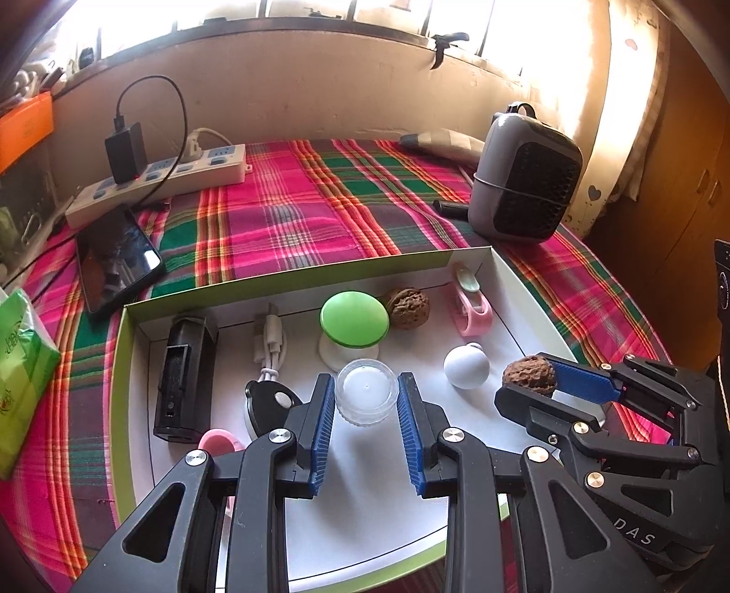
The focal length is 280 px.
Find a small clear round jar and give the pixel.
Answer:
[367, 398]

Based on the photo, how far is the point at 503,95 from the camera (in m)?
0.427

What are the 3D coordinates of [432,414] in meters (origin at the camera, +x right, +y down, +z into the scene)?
(0.024, 0.037, 0.093)

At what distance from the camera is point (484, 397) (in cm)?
15.0

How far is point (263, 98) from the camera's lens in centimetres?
32.7

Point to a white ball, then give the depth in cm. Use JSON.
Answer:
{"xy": [466, 365], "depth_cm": 13.9}

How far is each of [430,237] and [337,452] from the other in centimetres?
19.8

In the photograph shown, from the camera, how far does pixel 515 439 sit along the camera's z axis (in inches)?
5.27

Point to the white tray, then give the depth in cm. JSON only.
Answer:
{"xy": [138, 375], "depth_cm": 11.2}

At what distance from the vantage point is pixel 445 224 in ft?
0.853

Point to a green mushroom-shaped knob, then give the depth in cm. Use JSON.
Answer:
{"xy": [353, 320], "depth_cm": 13.3}

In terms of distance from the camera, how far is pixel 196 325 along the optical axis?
0.127 m

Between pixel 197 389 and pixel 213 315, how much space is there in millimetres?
45

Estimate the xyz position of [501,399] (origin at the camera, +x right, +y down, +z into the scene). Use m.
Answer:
(0.067, 0.044, 0.122)

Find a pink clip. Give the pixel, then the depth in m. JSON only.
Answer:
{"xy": [470, 306], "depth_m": 0.165}

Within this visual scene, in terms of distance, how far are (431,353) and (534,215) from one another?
0.618 feet

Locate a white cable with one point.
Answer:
(271,347)

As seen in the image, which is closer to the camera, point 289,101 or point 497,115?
point 497,115

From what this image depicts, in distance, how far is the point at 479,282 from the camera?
0.669ft

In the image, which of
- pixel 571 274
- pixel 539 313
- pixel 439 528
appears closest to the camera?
pixel 439 528

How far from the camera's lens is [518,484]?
60 mm

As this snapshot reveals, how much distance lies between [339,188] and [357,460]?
10.34 inches

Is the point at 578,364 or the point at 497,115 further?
the point at 497,115
